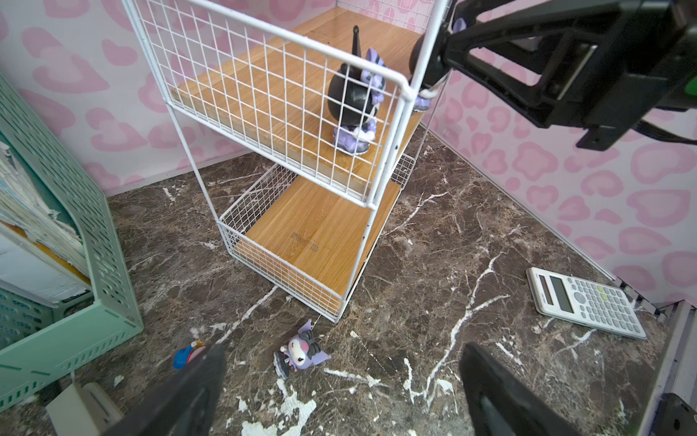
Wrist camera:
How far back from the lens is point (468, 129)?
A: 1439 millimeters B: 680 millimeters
B
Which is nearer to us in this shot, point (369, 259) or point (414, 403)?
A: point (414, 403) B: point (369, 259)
A
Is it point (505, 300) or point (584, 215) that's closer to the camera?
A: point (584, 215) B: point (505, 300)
B
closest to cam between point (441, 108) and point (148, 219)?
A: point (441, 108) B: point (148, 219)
B
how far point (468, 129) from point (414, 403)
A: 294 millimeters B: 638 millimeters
B
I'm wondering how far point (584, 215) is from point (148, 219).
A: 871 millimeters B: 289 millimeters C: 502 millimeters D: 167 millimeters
A
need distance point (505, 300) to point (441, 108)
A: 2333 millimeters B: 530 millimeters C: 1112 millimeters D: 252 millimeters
B
